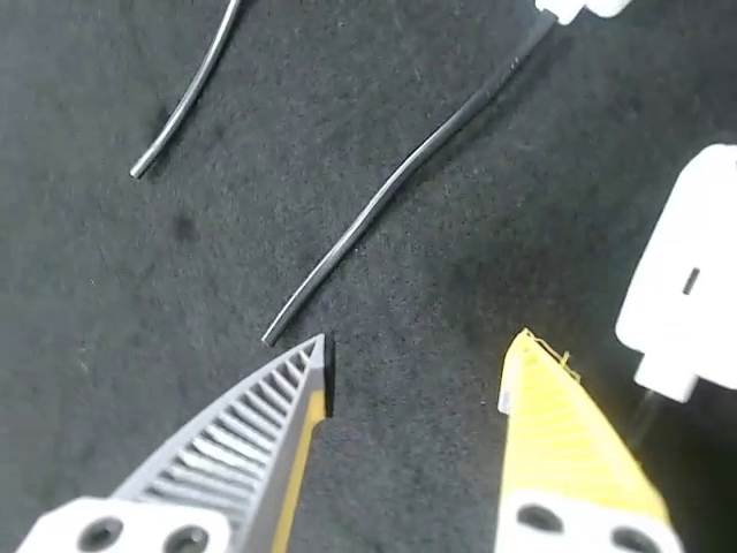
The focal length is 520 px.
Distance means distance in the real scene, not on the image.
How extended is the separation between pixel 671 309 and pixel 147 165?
19.0 centimetres

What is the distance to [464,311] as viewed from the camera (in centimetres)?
15.8

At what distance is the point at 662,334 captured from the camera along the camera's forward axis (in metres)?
0.123

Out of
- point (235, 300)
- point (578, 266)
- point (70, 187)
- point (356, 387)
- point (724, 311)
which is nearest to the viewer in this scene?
point (724, 311)

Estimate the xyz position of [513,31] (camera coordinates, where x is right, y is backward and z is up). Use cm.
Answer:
(4.7, -15.7, 7.1)

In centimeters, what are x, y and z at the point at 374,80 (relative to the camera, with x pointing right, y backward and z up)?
(0.6, -17.5, 6.3)

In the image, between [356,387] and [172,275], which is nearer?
[356,387]

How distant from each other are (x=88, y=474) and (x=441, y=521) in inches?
5.88

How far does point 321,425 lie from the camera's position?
17.5cm

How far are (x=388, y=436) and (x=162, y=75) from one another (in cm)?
16.7

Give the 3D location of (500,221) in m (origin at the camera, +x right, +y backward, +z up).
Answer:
(0.043, -0.155, 0.014)

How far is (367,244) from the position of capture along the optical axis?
172 mm

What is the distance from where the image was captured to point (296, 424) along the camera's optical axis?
0.099m

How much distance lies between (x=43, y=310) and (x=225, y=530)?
20.7 centimetres

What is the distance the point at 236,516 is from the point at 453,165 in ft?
0.393

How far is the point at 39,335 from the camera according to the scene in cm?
23.6

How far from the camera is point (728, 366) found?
0.114 m

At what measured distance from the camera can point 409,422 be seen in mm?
162

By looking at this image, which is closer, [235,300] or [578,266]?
[578,266]

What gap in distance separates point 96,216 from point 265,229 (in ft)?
0.286

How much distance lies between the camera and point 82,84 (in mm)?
236

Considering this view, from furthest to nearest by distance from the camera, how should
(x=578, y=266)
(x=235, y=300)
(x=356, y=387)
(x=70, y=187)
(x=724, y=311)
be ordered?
(x=70, y=187), (x=235, y=300), (x=356, y=387), (x=578, y=266), (x=724, y=311)

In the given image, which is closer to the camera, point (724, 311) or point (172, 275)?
point (724, 311)
